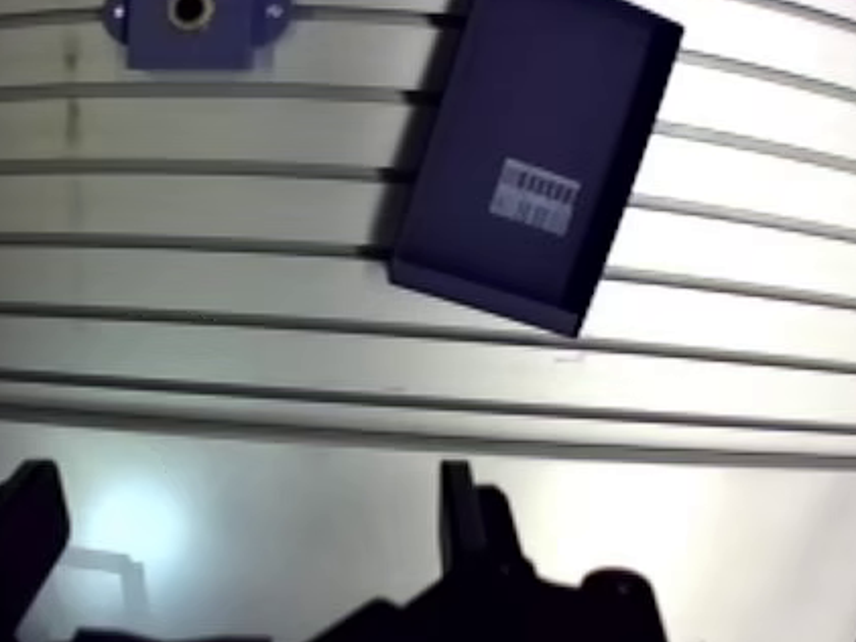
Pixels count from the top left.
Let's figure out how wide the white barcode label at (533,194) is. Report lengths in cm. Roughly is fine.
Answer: roughly 5 centimetres
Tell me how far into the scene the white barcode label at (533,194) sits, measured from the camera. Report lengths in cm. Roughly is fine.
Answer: roughly 47 centimetres
